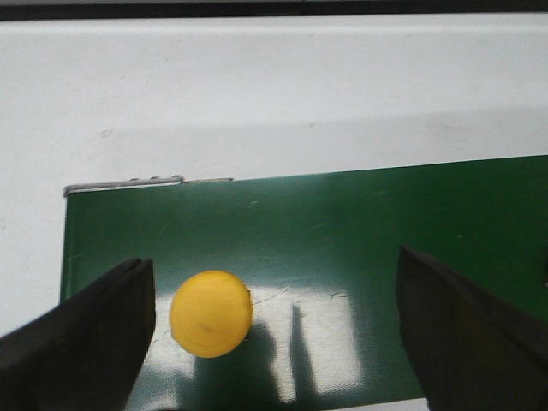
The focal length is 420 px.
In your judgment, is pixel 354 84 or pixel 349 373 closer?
pixel 349 373

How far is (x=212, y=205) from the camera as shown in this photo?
280 millimetres

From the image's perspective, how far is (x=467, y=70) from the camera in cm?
40.3

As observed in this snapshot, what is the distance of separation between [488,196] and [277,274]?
6.10 inches

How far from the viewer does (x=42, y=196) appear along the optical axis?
0.344 meters

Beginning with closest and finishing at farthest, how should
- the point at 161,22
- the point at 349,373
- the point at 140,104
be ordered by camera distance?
the point at 349,373
the point at 140,104
the point at 161,22

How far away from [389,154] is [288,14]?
0.561 feet

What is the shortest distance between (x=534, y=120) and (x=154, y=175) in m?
0.345

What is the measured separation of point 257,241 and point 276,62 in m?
0.195

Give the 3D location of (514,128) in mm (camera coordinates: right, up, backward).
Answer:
(218, 53, -385)

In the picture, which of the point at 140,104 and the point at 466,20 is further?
the point at 466,20

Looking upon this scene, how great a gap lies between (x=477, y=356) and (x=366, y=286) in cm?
19.4

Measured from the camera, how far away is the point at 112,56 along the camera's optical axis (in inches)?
15.22

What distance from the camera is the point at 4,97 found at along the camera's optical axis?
1.210 feet

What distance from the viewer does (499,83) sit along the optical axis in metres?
0.400

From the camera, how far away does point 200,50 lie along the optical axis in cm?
39.4

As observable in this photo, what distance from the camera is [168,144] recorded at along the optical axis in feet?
1.189

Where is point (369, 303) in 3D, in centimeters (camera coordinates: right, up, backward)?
(6.0, -7.4, -26.7)

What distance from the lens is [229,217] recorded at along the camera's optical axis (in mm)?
278

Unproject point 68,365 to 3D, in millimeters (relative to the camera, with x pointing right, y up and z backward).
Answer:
(-35, -30, -72)

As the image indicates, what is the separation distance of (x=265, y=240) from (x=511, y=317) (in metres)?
0.204

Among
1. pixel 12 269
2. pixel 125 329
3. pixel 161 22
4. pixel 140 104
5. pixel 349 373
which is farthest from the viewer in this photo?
pixel 161 22
